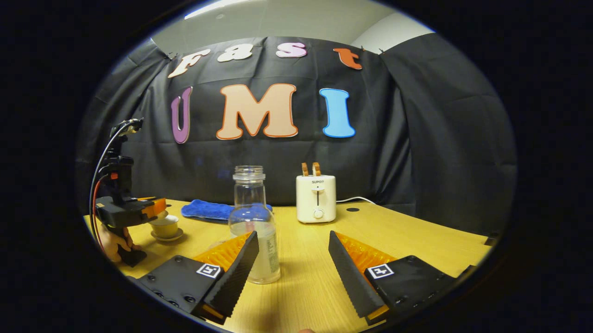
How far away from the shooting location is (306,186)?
17.53 inches

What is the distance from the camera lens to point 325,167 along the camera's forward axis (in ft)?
2.198

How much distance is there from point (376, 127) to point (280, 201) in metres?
0.649

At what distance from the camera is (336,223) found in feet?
1.467

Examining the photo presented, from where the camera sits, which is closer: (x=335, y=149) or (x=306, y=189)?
(x=306, y=189)

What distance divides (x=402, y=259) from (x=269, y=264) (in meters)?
0.165

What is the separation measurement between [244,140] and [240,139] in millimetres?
19

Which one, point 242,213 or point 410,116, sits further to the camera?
point 410,116

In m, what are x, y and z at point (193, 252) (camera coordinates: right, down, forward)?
(-0.229, 0.207, 0.217)

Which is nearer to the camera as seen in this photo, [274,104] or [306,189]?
[306,189]

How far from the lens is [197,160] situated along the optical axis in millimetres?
607

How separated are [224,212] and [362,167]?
64.4cm

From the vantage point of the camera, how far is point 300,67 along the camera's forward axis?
2.081ft

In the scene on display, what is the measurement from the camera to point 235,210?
0.554 feet

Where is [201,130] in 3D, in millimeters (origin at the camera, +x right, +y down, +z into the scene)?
(-476, -227, 597)

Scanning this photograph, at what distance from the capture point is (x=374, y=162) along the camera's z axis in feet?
2.206

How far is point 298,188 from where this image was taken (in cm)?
46.7
